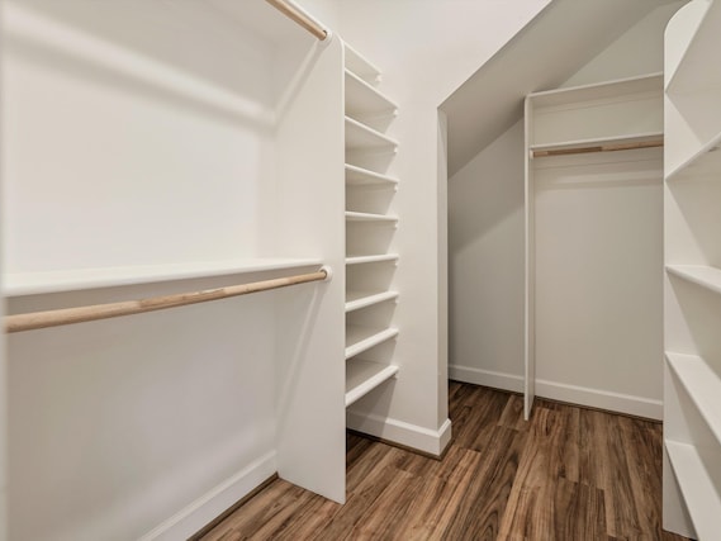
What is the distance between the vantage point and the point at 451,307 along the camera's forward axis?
2.96 meters

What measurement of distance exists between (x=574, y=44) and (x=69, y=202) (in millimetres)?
2503

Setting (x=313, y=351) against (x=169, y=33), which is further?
(x=313, y=351)

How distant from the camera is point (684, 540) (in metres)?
1.33

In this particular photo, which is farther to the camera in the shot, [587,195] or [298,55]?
[587,195]

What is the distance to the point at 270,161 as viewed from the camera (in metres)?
1.67

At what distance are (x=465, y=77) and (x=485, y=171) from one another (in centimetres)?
103

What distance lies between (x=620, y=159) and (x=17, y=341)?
2932 mm

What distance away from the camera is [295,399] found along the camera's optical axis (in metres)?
1.67

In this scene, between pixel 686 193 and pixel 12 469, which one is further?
pixel 686 193

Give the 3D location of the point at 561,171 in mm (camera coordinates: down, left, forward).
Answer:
(-663, -1355, 2430)

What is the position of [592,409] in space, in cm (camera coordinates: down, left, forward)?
(92, -153, 238)

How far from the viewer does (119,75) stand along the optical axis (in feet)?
3.75

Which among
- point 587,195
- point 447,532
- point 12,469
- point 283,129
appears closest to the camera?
point 12,469

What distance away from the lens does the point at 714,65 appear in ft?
3.70

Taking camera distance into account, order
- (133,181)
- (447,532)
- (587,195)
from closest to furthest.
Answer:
(133,181), (447,532), (587,195)

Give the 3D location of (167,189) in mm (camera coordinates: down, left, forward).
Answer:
(-275, 649, 1282)

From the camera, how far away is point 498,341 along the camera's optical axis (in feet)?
9.04

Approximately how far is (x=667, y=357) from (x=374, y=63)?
1.95 metres

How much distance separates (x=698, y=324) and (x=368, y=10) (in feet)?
7.08

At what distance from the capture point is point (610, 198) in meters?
2.31

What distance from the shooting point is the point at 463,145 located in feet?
8.32

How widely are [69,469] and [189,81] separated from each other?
1273 millimetres
